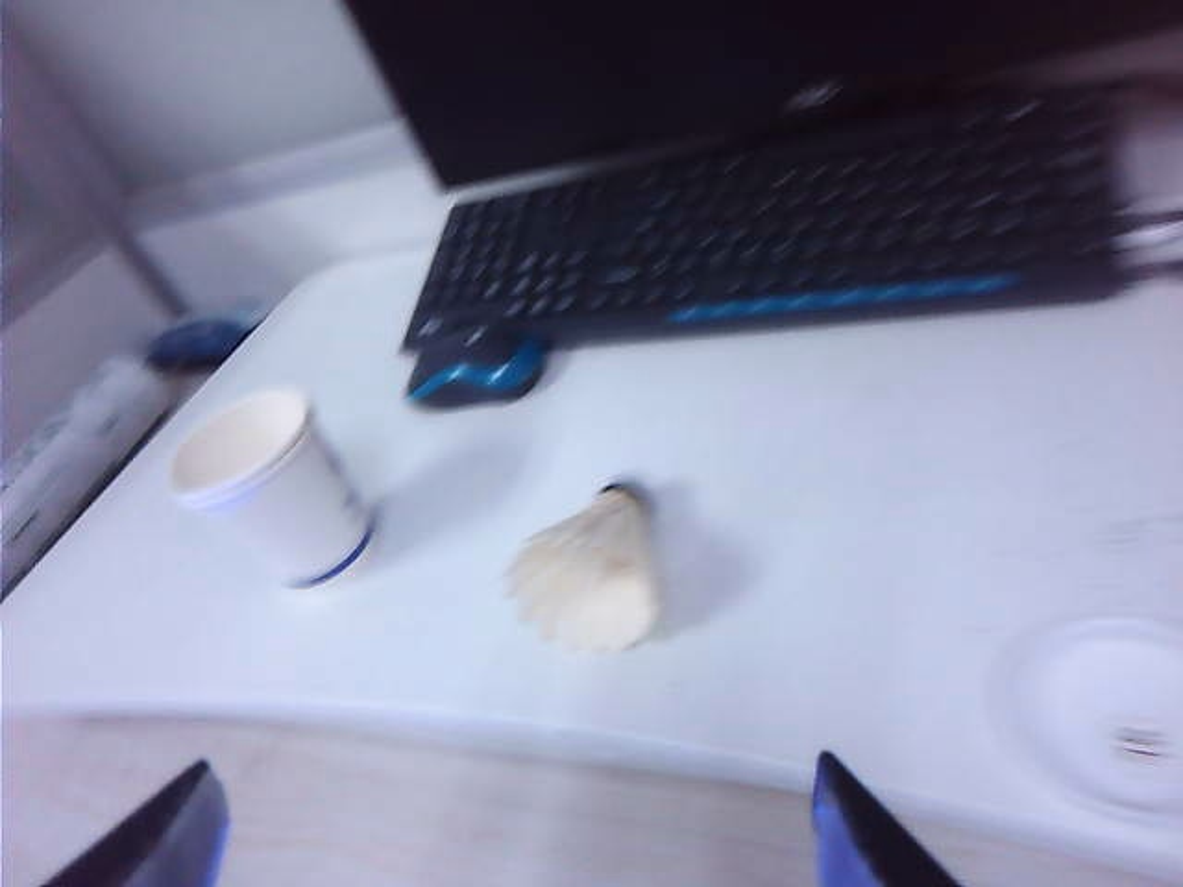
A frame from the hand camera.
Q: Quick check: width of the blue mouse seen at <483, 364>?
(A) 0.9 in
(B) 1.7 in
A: B
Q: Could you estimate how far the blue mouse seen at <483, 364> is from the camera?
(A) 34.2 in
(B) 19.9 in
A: B
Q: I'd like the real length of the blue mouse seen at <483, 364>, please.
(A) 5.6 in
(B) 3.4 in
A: B
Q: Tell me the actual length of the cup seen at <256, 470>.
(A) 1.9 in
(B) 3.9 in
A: B
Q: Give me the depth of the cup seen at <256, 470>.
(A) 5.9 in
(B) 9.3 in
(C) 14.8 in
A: C
